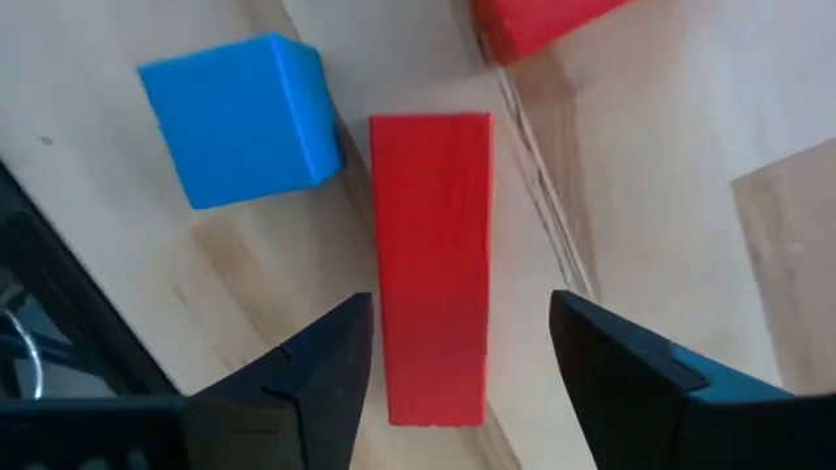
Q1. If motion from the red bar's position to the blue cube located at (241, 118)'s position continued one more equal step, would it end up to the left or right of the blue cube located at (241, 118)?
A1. left

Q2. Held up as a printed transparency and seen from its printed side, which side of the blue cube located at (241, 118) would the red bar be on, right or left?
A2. right

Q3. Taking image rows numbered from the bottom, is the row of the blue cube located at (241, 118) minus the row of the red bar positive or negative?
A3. positive

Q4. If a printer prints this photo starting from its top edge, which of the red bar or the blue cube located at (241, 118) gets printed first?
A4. the blue cube

